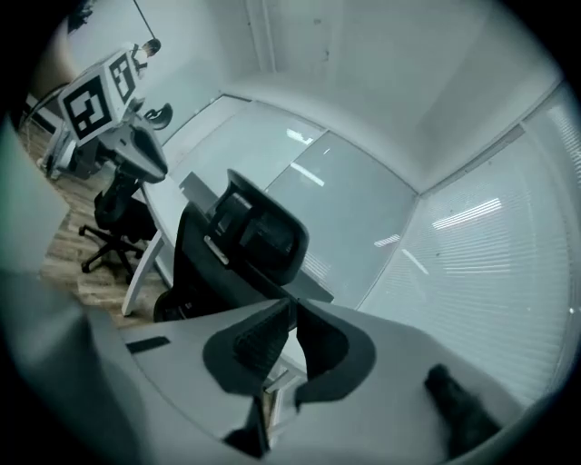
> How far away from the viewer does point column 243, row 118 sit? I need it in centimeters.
151.1 centimeters
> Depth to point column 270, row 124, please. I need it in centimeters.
144.8 centimeters
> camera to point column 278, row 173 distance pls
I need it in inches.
50.2 inches
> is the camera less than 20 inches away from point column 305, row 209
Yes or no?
no
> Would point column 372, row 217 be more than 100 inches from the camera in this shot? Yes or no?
no
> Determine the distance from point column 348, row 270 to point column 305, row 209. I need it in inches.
24.7 inches
